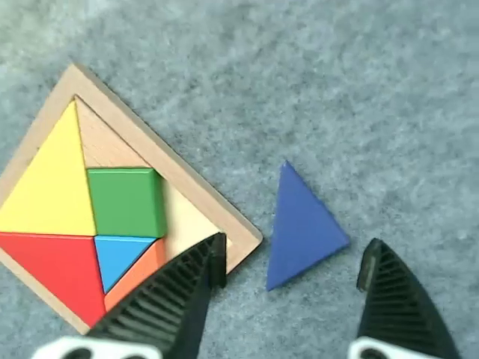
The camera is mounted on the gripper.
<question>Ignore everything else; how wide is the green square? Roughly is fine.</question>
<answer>In reality, the green square is 37 millimetres wide.</answer>
